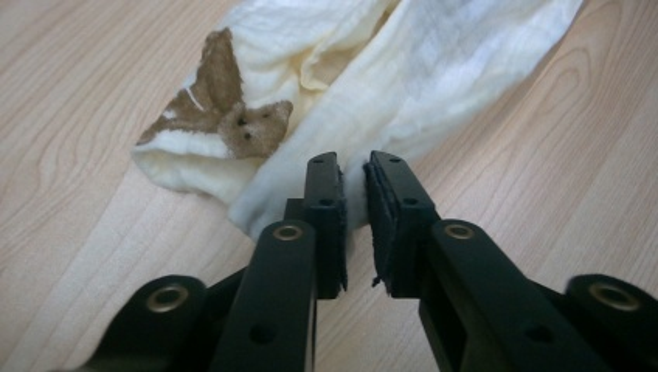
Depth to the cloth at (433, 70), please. 14 centimeters
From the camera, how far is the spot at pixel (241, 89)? 14 centimeters
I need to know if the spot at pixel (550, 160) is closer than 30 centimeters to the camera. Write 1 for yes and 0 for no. 1
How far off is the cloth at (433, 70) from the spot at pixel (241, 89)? 8 centimeters
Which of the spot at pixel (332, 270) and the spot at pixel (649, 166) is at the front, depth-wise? the spot at pixel (332, 270)
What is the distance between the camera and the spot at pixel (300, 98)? 14 centimeters
